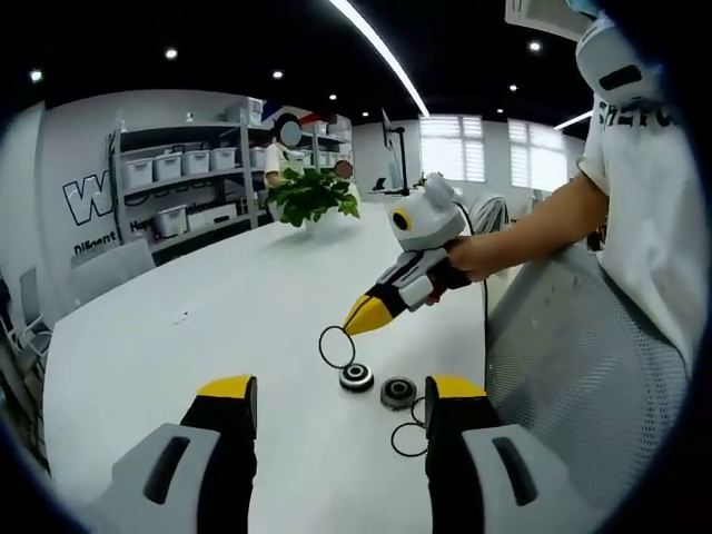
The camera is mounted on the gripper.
[request] Does the wheel located at (357,377) surpass 0.78 inches in width?
Options: No | Yes
[reply] Yes
[request] From this vantage point, how far off is the wheel located at (357,377)?
Options: 15 inches | 7 inches | 11 inches
[reply] 11 inches
